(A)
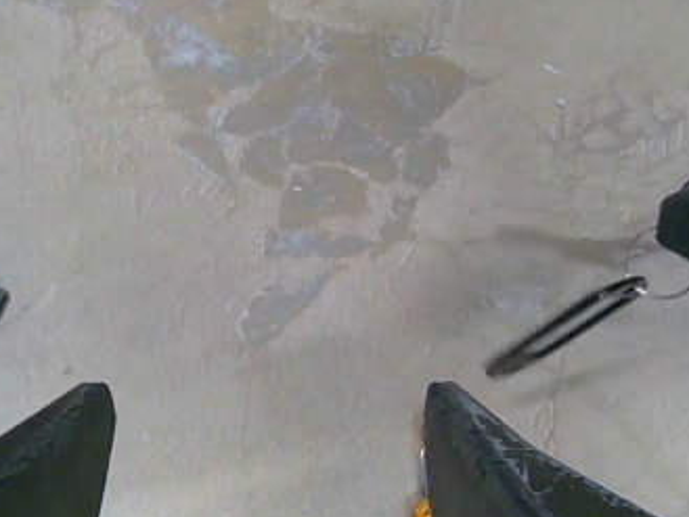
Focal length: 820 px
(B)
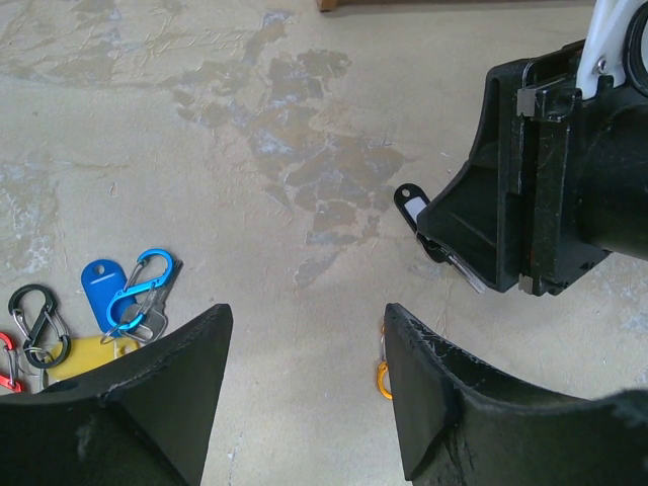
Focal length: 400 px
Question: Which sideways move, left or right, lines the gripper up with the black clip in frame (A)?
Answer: right

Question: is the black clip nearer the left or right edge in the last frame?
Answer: left

